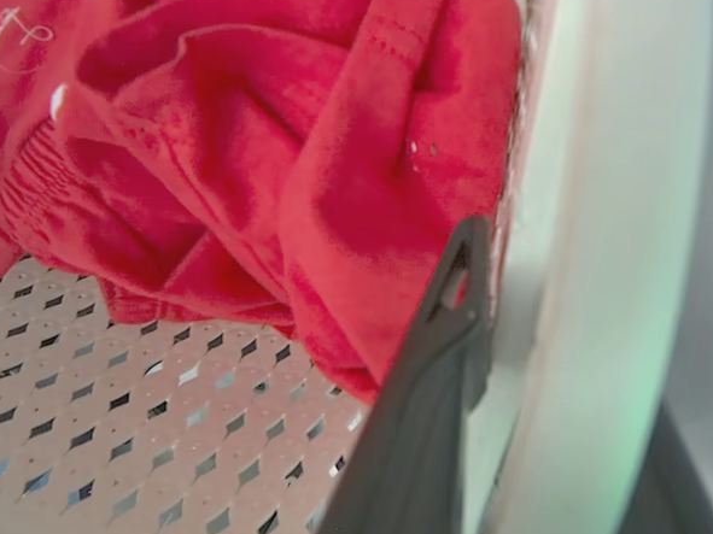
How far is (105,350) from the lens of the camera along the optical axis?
0.23m

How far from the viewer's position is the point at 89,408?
0.21m

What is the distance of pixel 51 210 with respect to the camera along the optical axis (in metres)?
0.19

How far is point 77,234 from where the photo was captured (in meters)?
0.19

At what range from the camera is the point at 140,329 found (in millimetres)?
234

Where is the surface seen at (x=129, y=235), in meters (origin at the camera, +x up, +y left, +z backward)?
(0.010, 0.065, -0.194)

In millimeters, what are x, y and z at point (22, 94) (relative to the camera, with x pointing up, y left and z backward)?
(58, 110, -221)

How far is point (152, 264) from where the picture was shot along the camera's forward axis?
7.72 inches

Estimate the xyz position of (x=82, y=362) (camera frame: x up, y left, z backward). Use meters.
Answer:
(-0.031, 0.089, -0.226)

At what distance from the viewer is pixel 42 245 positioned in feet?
0.66

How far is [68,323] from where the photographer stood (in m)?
0.24

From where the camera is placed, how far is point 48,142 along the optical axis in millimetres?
188
